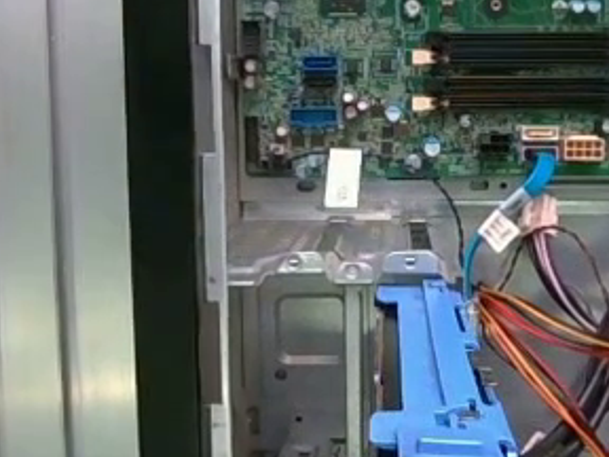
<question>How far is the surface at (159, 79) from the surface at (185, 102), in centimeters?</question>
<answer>1.0 cm</answer>
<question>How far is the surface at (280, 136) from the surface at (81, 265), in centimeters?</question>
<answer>12.7 cm</answer>
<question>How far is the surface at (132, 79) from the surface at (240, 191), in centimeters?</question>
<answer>16.4 cm</answer>
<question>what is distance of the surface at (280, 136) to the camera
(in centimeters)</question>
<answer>39.1 cm</answer>
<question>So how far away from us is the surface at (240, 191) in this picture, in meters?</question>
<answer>0.402 m</answer>
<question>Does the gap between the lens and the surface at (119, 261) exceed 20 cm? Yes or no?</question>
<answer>yes</answer>
